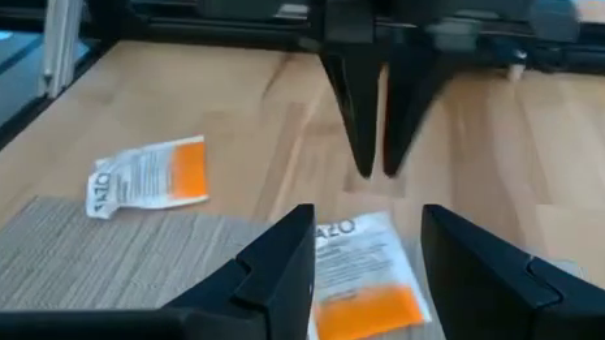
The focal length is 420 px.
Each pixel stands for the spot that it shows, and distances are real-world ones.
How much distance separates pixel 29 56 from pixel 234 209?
316 millimetres

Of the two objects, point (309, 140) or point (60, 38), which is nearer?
point (309, 140)

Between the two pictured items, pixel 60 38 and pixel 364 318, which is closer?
pixel 364 318

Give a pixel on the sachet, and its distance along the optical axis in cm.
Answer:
(361,284), 24.3 cm

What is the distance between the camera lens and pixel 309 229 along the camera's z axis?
0.293 feet

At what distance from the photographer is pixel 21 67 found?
0.433 metres

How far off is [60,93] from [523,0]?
15.69 inches

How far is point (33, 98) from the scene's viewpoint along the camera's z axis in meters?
0.392

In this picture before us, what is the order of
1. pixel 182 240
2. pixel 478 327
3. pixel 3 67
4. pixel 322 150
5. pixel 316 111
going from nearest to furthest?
pixel 478 327 → pixel 182 240 → pixel 322 150 → pixel 316 111 → pixel 3 67

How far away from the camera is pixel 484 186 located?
0.289m

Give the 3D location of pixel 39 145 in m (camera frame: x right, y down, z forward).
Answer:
(-0.209, -0.020, 0.353)

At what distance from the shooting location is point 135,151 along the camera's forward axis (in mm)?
331

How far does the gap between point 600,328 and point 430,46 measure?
0.167 metres

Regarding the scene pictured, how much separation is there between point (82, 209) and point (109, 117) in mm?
102

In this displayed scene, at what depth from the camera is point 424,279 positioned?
0.242m

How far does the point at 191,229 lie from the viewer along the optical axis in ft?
0.919

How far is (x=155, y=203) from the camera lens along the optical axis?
295 mm

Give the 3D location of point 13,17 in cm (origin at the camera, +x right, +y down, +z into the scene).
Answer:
(-32.3, -17.2, 49.0)
